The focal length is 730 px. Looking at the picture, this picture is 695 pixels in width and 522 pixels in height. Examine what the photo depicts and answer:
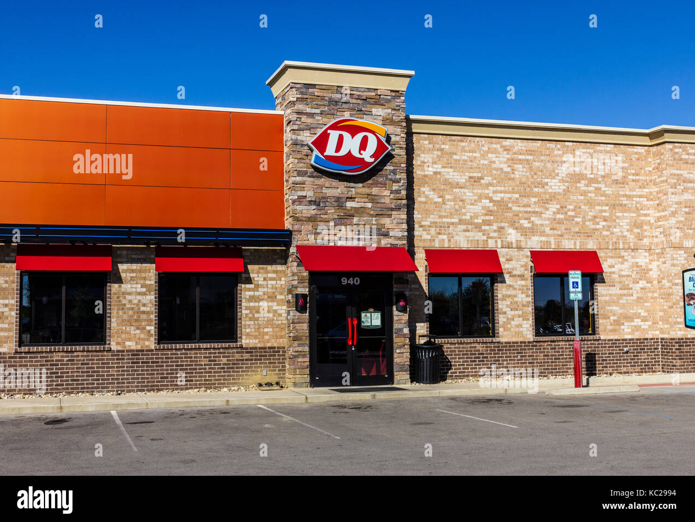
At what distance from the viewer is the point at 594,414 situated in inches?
613

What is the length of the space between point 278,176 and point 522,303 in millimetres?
8523

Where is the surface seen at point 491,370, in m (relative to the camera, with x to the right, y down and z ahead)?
(4.40, 3.34, 22.31)

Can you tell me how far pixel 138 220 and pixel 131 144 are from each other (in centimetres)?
209

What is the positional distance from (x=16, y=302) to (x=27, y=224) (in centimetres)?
202

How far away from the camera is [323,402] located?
18.1 m

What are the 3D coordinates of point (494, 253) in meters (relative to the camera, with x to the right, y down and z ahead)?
(4.56, -0.22, 22.63)

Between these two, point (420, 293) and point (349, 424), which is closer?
point (349, 424)

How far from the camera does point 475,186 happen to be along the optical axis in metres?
22.8

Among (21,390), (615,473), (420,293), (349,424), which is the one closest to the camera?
(615,473)

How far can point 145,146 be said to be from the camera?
1984 centimetres

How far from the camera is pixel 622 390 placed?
20.1 m

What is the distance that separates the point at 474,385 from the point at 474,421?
20.6 ft

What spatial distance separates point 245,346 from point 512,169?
33.1ft

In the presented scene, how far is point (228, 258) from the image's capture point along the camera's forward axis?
20.0 metres

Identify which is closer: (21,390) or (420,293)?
(21,390)

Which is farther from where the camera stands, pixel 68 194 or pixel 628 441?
pixel 68 194

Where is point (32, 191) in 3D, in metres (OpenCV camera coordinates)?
(-8.17, -1.81, 18.90)

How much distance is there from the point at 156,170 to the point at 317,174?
4.44 metres

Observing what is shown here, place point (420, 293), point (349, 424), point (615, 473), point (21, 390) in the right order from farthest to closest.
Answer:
point (420, 293), point (21, 390), point (349, 424), point (615, 473)

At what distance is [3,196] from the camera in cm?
1870

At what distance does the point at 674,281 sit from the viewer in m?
23.7

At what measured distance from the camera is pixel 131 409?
55.3 feet
